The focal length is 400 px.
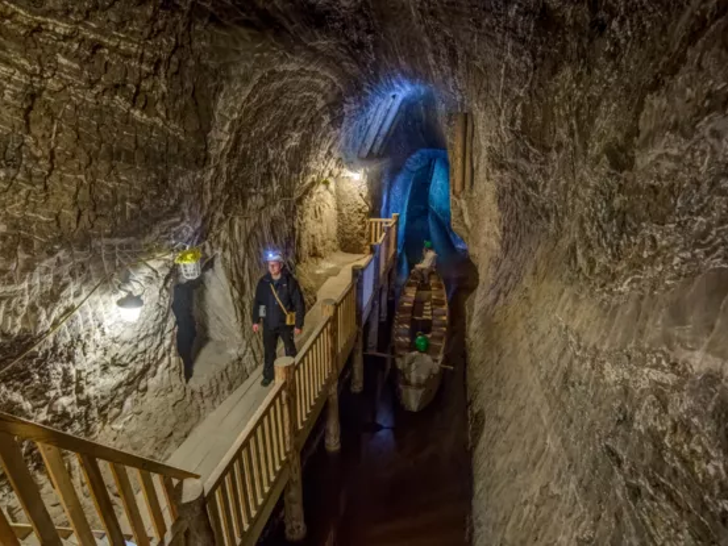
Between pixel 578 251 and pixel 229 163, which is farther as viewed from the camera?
pixel 229 163

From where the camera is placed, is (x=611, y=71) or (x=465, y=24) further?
(x=465, y=24)

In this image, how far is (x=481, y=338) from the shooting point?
7172mm

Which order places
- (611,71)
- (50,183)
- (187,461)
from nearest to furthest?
(611,71) → (50,183) → (187,461)

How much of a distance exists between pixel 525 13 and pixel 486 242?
4617mm

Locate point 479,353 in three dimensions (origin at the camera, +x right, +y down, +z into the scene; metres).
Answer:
(1.92, 1.37, 7.05)

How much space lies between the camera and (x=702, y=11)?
2.20m

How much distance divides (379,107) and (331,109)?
13.1 ft

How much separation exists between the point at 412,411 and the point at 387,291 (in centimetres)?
552

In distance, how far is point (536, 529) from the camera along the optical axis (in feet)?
11.2

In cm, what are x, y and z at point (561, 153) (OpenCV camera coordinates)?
(183, -113, 400)

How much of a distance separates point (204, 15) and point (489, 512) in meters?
7.36

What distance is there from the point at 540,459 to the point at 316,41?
298 inches

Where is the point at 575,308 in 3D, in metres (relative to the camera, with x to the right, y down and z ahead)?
(1.72, 0.29, 3.52)

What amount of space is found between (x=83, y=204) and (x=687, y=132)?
5.25m

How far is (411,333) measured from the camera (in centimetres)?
1243

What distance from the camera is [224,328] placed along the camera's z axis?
7.35m

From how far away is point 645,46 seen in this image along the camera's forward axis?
2664mm

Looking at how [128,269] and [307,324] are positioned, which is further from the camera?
[307,324]

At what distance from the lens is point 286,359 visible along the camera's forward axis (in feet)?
16.0

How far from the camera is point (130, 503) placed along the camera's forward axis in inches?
95.8

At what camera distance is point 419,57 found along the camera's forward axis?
8815 millimetres

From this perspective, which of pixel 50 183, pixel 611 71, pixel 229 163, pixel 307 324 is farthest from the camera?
pixel 307 324
